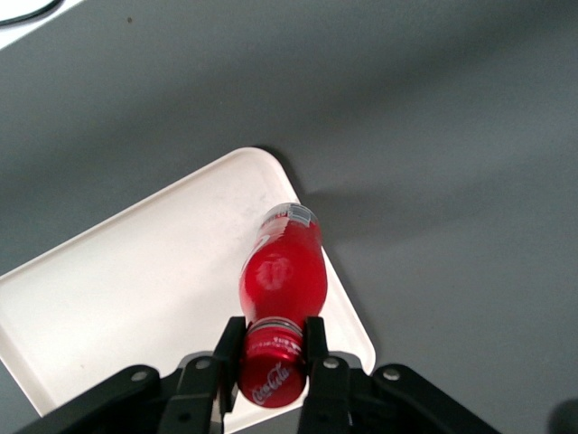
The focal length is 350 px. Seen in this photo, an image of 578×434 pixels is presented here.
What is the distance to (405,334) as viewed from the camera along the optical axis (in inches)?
13.68

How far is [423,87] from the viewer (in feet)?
0.987

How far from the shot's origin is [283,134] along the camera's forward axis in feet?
1.034

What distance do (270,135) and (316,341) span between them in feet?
0.741

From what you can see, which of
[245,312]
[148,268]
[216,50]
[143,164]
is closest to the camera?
[245,312]

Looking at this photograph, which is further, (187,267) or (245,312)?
(187,267)

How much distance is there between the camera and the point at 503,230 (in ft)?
1.055

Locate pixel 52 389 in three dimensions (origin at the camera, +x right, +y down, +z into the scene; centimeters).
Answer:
(-26.7, 19.1, 38.3)

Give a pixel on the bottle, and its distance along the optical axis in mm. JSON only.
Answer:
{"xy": [282, 276], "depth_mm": 169}

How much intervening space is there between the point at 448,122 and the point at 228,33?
0.683 feet

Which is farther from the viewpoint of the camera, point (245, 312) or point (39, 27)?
point (39, 27)

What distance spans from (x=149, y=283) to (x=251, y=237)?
117 mm

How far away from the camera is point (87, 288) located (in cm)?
35.6

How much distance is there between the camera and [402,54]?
29.7 cm

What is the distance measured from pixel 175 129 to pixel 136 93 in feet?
0.154

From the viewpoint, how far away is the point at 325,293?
0.186 metres

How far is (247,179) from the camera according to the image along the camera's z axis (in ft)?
1.064

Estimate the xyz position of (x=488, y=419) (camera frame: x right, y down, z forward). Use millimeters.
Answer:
(205, 212, 362)
